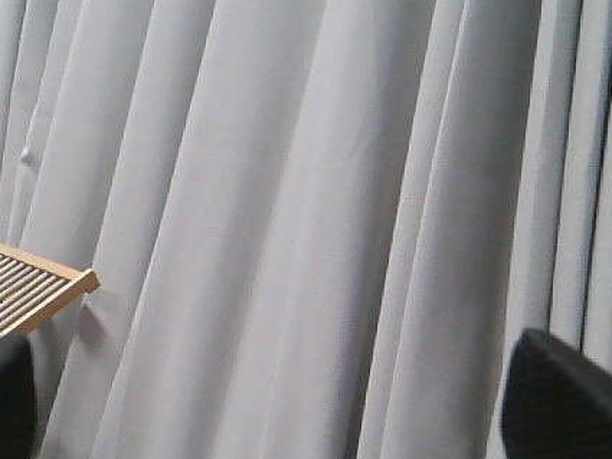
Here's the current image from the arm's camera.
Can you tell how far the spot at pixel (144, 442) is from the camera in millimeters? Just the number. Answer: 823
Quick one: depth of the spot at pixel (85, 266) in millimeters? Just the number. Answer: 979
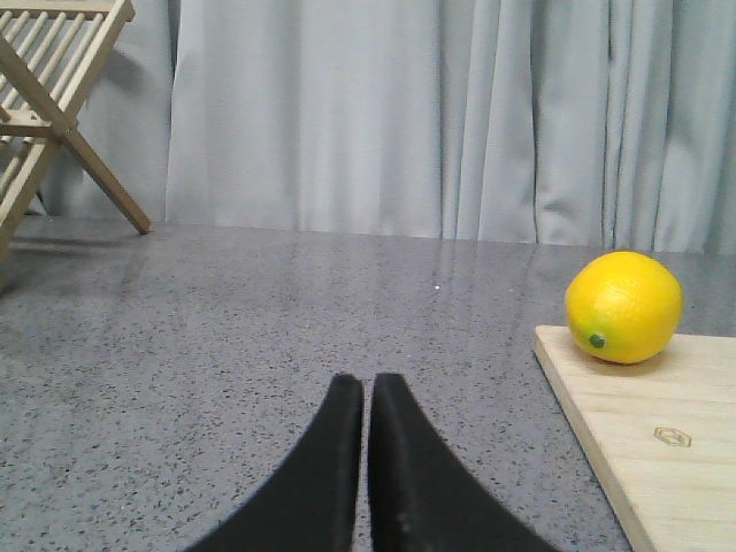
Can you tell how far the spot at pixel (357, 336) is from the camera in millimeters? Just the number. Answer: 438
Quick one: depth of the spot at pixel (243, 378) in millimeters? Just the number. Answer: 369
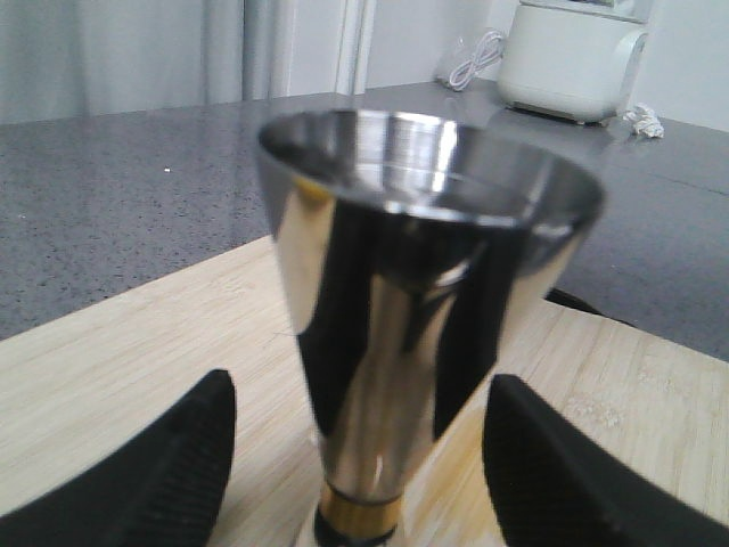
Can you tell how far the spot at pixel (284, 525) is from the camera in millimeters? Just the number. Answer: 154
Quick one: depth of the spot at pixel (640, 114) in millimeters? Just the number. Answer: 916
